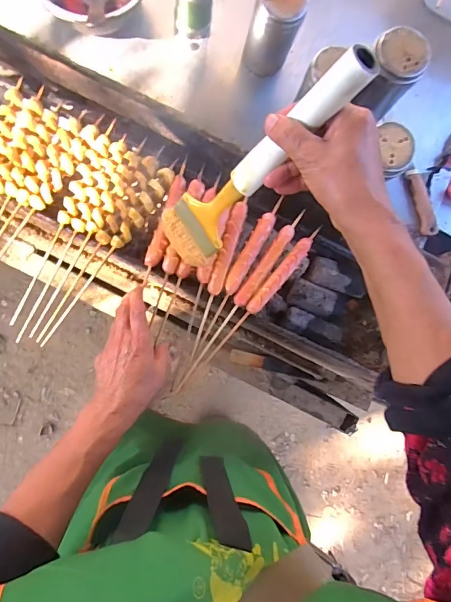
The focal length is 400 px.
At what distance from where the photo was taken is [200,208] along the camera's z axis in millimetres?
442

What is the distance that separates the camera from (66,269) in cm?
70.9

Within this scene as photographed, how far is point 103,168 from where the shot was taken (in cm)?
50.4

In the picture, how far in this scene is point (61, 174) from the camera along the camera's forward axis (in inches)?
19.65

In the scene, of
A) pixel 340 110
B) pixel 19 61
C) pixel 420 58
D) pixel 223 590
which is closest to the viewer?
pixel 223 590

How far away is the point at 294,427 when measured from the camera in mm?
1303

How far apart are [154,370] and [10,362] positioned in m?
0.94

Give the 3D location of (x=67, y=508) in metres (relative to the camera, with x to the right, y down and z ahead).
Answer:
(-0.150, 0.197, 0.374)

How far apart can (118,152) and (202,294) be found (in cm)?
21.0

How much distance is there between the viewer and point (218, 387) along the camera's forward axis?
128.1 centimetres

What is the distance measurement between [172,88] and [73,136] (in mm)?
164

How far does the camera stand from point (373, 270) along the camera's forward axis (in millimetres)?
299

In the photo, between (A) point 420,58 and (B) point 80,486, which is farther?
(A) point 420,58

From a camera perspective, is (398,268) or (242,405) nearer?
(398,268)

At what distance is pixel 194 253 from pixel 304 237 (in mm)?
157

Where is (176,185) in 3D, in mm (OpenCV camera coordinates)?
(-63, -149, 508)

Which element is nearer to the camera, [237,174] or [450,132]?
[237,174]

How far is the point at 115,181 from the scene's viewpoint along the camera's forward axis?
50.5 centimetres

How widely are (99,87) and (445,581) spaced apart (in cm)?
61.9

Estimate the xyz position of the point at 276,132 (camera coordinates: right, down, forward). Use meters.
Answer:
(0.040, -0.134, 0.316)

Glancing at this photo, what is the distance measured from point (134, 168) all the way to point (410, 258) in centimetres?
36.2

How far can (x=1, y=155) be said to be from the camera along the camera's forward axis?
494 mm

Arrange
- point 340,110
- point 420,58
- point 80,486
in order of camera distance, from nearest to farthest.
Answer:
point 340,110 < point 80,486 < point 420,58
